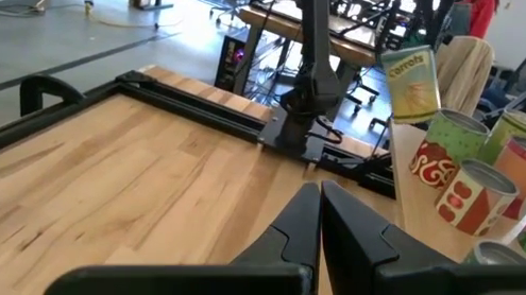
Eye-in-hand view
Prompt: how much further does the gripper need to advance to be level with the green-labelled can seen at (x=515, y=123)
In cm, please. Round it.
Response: About 32 centimeters, forward only.

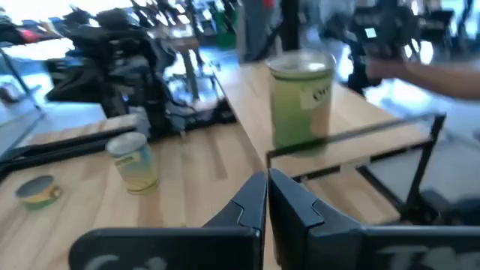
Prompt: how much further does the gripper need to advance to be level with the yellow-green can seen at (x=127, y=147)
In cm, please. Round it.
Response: About 30 centimeters, forward only.

